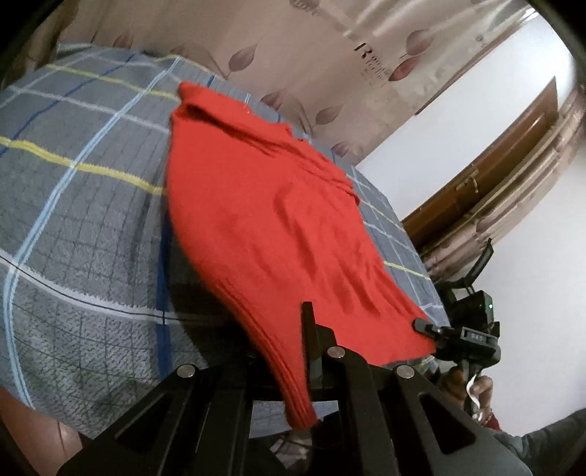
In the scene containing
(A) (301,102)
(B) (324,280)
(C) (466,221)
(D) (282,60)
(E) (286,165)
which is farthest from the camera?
(C) (466,221)

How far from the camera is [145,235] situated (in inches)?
5.43

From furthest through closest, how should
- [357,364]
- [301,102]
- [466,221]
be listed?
[466,221]
[301,102]
[357,364]

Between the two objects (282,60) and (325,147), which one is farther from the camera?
(325,147)

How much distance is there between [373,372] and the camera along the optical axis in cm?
7.1

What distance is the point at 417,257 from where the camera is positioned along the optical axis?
0.701 m

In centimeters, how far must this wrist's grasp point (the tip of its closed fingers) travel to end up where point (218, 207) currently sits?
10.7

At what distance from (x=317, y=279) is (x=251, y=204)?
9.8cm

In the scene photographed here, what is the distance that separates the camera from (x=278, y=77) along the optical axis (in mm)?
452

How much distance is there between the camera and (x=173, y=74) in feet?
1.006

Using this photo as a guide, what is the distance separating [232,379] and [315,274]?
0.151 m

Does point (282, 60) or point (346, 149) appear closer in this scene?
point (282, 60)

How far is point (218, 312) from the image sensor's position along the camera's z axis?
0.483ft

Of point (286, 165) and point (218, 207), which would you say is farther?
point (286, 165)

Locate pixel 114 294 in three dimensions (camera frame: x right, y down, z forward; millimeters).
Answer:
(-107, 28, 101)

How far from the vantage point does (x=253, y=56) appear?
395mm

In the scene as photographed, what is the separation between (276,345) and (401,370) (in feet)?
0.156

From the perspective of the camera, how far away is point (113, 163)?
0.142 m

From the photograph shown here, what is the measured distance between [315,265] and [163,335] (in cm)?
14.8

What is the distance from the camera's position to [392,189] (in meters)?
0.879

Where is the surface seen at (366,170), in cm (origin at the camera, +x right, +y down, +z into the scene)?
(27.4, -28.8, 77.0)

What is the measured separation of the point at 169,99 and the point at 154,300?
0.316 m

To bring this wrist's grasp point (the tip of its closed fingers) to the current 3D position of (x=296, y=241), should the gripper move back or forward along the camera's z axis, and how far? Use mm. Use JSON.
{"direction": "forward", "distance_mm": 104}

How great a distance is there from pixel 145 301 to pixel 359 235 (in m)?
0.318

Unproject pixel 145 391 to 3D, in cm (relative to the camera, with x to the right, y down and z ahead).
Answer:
(-8.0, 7.8, 8.2)

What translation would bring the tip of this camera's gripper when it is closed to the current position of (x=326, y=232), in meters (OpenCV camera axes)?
(0.042, -0.054, 0.148)

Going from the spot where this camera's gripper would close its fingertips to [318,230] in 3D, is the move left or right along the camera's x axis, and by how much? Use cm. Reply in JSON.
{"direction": "right", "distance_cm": 3.0}
